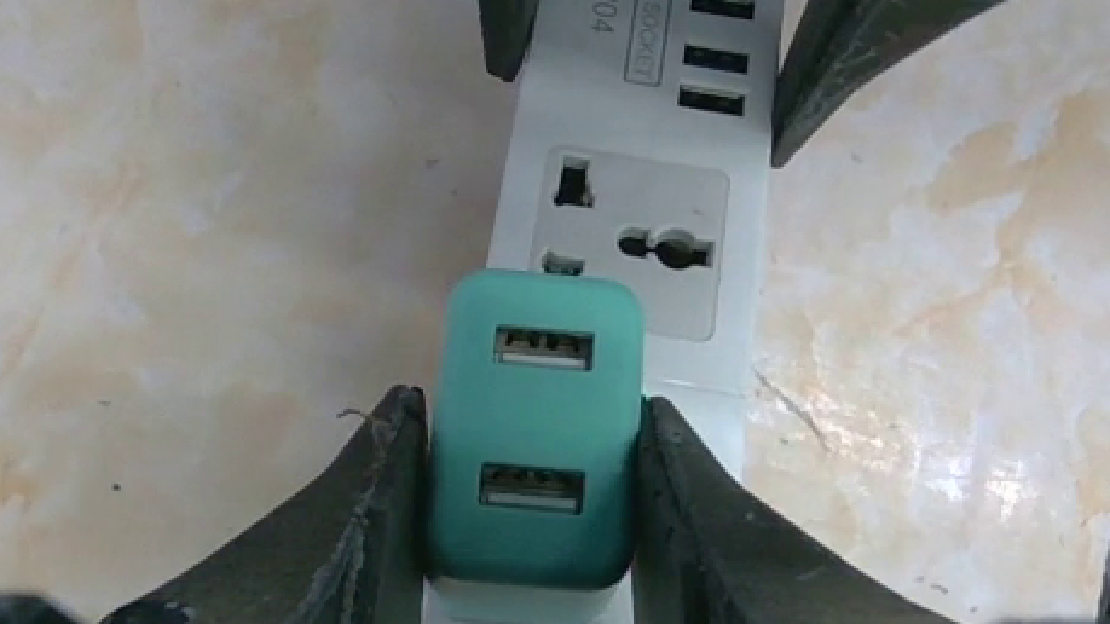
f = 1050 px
Measured from the camera, the teal plug is 5.1in away.
Based on the photo, the length of the teal plug is estimated at 1.5in.
To grasp the teal plug, the gripper must open about 1.0in.
